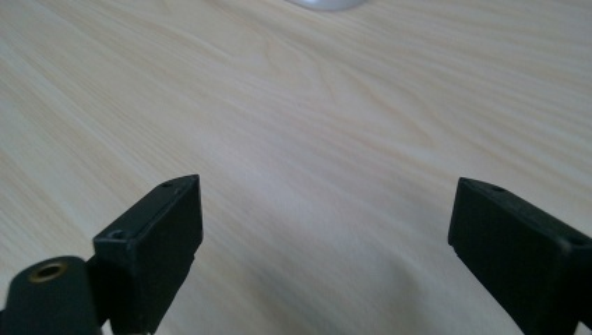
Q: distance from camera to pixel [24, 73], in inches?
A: about 7.3 inches
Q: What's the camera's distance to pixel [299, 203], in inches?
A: about 5.4 inches
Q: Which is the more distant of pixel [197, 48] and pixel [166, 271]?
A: pixel [197, 48]
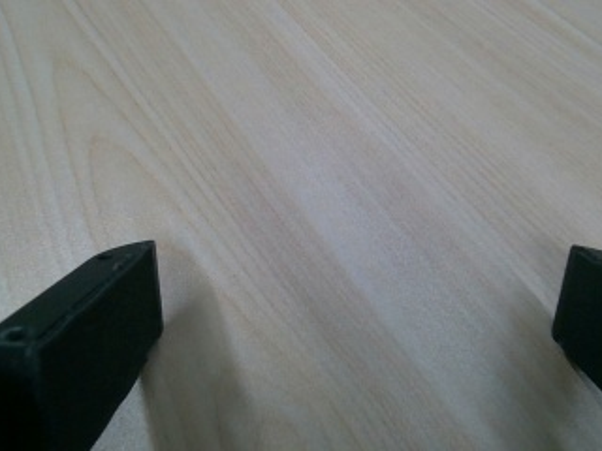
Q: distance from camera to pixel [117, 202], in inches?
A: about 4.5 inches
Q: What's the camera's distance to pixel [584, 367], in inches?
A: about 3.1 inches
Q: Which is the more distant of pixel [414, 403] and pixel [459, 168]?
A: pixel [459, 168]
